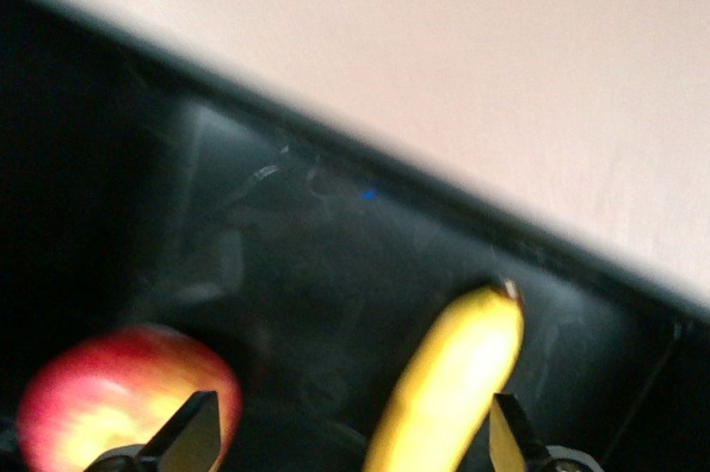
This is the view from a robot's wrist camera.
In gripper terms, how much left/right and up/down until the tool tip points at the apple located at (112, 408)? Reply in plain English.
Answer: Needs 91 mm left and 1 mm up to point at the apple located at (112, 408).
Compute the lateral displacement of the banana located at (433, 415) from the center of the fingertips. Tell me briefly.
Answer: I'd say 32 mm right.
